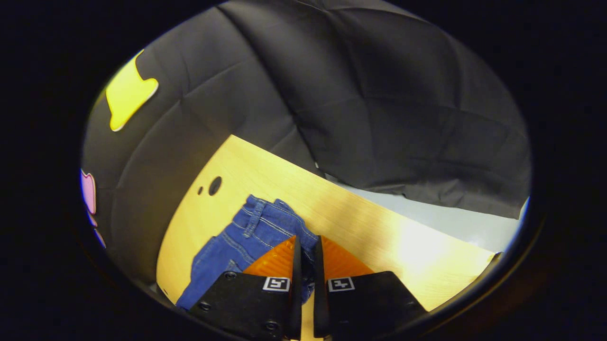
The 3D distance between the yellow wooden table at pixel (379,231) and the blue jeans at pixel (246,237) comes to 154 mm.
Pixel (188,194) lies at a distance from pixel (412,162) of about 786 mm.
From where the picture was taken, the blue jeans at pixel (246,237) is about 168 mm away.
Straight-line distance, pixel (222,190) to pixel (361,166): 546 mm.
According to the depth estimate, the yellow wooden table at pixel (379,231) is 125 mm from the camera.
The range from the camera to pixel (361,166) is 629 mm.
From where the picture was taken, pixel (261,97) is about 443 mm away.
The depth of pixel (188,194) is 377 mm.
